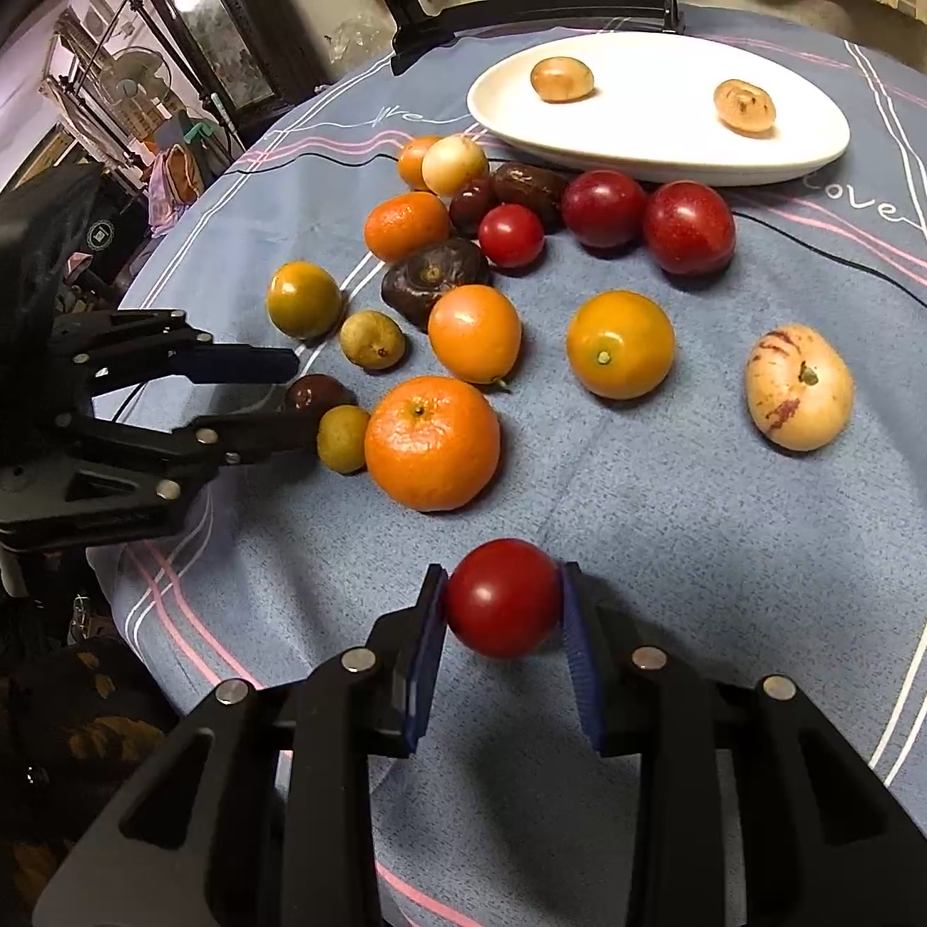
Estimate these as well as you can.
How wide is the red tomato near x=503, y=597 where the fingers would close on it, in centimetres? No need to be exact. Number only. 3
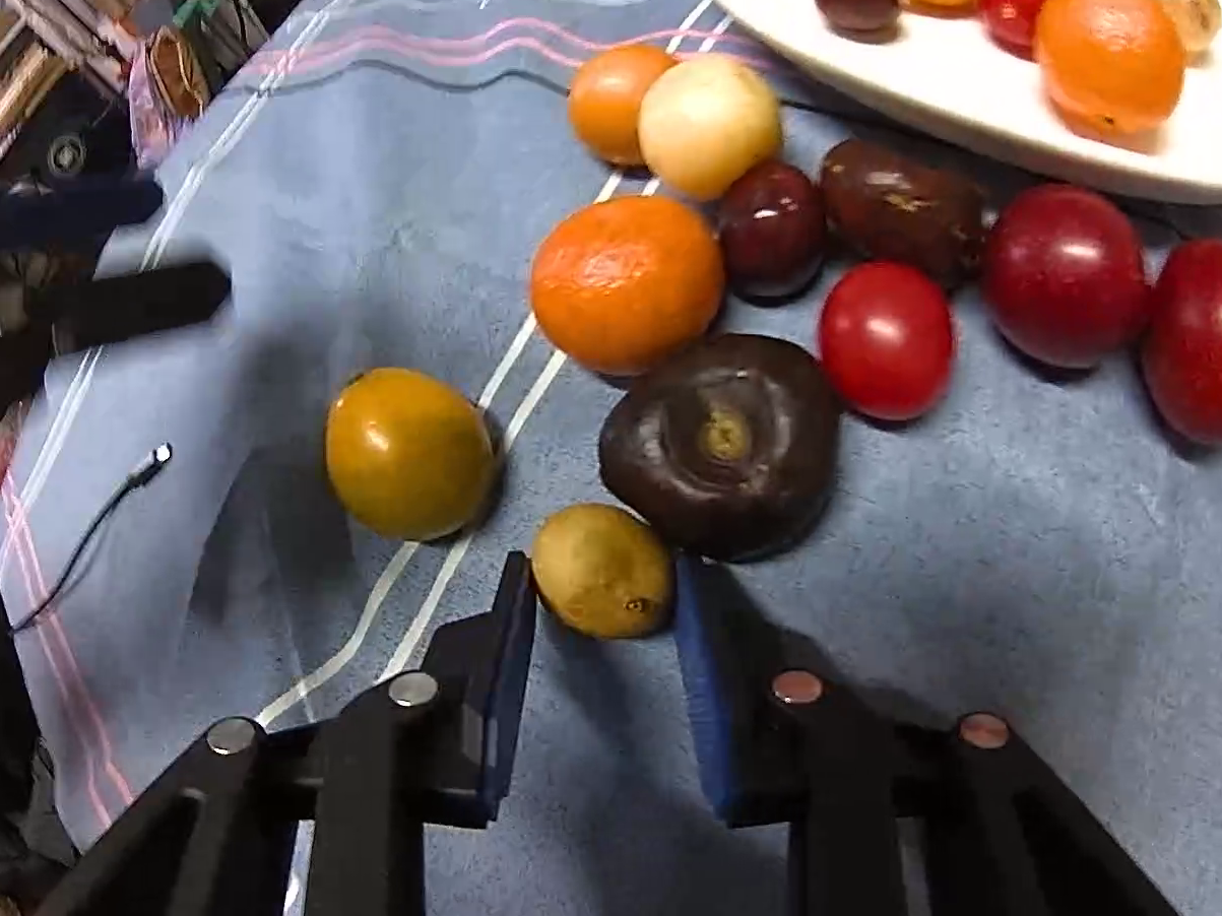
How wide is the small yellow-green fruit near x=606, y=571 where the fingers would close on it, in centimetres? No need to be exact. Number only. 3
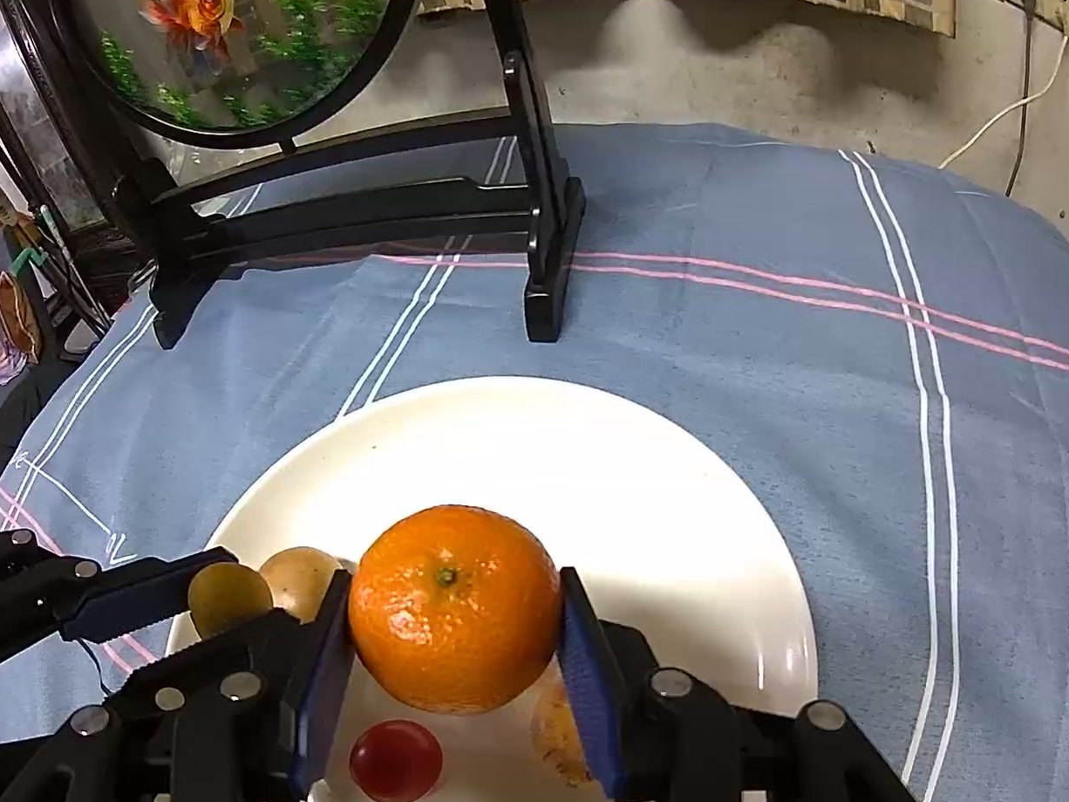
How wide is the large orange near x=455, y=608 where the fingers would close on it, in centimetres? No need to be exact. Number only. 4
